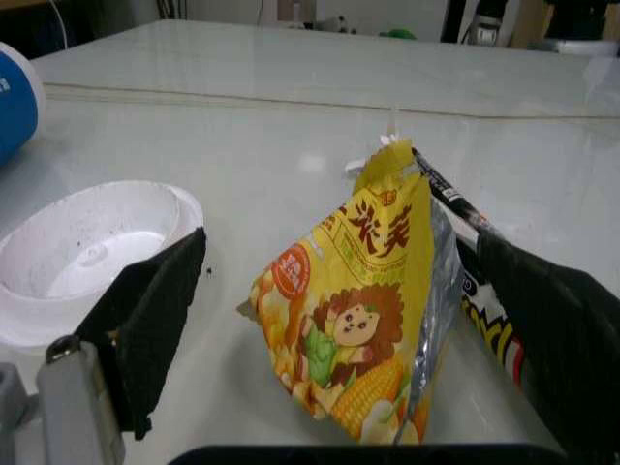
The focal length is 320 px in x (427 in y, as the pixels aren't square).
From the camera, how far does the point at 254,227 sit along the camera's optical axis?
194 mm

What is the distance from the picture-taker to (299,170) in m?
0.243

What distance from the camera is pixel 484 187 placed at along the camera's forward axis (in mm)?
232

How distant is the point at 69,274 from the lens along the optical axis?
0.537 feet

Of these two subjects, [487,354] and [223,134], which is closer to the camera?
[487,354]

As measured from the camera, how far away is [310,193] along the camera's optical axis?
222 millimetres

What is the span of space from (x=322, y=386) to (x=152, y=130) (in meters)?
0.263

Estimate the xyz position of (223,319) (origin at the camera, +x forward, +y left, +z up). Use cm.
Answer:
(14.7, 3.9, -2.9)

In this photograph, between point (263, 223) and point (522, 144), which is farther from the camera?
point (522, 144)

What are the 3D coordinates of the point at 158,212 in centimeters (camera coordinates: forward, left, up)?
(18.3, 8.6, 1.0)

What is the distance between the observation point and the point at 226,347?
5.38 inches

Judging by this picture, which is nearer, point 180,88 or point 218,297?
point 218,297

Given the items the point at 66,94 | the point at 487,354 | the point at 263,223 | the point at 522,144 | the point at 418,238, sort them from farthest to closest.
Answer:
1. the point at 66,94
2. the point at 522,144
3. the point at 263,223
4. the point at 487,354
5. the point at 418,238

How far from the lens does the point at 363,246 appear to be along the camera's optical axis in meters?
0.113

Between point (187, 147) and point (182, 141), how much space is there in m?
0.012

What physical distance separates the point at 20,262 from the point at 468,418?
20.4cm

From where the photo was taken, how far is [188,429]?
114 millimetres

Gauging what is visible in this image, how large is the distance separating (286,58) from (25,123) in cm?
33.1

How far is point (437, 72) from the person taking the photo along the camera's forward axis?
44.7 cm

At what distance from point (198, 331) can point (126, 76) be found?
0.363m

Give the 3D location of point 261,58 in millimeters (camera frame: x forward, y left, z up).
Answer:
(471, 67, 199)

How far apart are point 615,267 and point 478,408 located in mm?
126

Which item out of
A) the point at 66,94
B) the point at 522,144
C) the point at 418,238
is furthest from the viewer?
the point at 66,94
